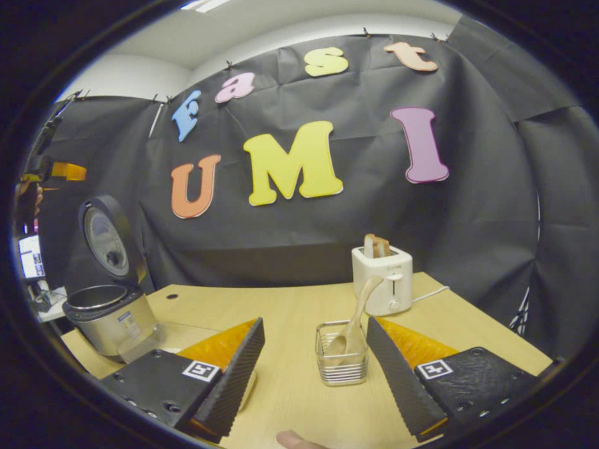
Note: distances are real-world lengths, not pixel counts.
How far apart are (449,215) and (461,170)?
0.622ft

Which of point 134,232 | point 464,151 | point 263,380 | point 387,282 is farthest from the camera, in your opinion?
point 134,232

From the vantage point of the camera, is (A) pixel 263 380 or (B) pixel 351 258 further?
(B) pixel 351 258

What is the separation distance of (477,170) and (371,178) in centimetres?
39.3

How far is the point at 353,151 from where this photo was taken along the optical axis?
2.171 ft

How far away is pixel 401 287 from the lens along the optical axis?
0.410 metres

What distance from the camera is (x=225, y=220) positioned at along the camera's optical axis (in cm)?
77.3

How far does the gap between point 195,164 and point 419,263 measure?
38.37 inches

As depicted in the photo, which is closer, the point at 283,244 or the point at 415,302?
the point at 415,302

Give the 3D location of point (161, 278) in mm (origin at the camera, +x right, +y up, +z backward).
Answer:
(-696, -282, -856)

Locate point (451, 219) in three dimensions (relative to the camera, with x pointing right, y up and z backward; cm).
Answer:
(50.4, 3.4, -57.9)

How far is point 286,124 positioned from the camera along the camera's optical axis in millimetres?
718

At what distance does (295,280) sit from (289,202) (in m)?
0.317

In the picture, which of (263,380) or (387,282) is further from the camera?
(387,282)

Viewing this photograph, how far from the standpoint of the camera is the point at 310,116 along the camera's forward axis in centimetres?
69.8

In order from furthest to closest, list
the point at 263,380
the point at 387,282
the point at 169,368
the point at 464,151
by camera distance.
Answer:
the point at 464,151 > the point at 387,282 > the point at 263,380 > the point at 169,368

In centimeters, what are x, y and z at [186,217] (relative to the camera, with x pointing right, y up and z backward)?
(-47.5, 4.5, -80.6)

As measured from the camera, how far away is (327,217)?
686 millimetres

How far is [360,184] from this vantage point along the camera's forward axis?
25.81 inches

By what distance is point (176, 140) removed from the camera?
80.1 cm

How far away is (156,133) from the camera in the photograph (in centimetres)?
79.0

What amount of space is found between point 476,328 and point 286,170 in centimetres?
76.2

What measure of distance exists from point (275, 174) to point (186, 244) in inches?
19.58
